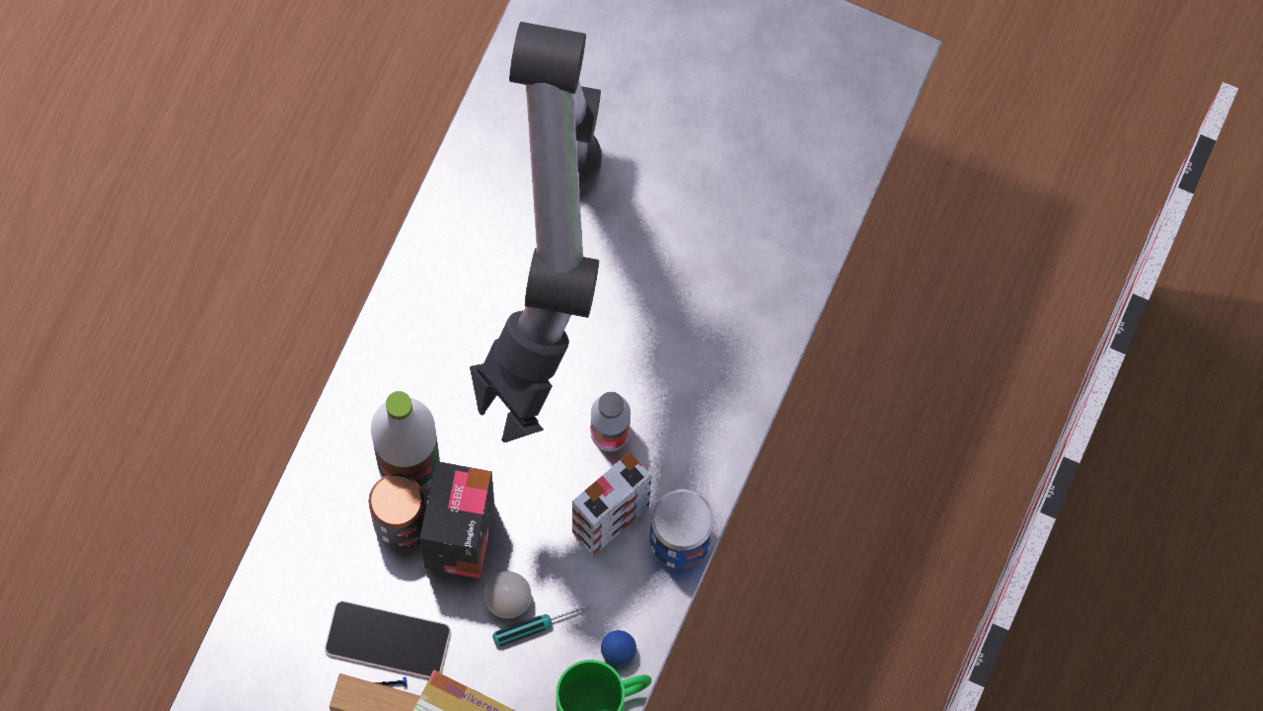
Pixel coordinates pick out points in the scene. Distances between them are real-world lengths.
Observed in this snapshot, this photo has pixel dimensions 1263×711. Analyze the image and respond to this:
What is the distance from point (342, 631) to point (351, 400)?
0.288 meters

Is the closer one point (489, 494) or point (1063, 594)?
point (489, 494)

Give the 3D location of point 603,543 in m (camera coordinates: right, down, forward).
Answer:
(-0.034, 0.226, 4.649)

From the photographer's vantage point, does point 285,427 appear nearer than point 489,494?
No

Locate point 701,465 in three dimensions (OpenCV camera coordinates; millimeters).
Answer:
(84, 134, 4698)

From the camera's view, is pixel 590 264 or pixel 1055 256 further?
pixel 1055 256

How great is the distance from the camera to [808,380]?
5.386 meters

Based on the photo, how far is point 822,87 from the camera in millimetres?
4827

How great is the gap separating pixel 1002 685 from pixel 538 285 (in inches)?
53.52

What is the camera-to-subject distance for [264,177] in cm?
545.2

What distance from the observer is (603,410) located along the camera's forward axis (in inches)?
179.91

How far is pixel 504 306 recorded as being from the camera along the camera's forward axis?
4.747m

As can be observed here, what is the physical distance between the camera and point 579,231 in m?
4.179

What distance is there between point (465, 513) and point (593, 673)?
10.29 inches

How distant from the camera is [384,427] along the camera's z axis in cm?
447.3

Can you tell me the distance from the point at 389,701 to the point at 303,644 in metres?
0.146

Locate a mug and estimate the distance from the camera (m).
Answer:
[596,687], 4.620 m

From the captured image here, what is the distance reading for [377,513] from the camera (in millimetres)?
4551
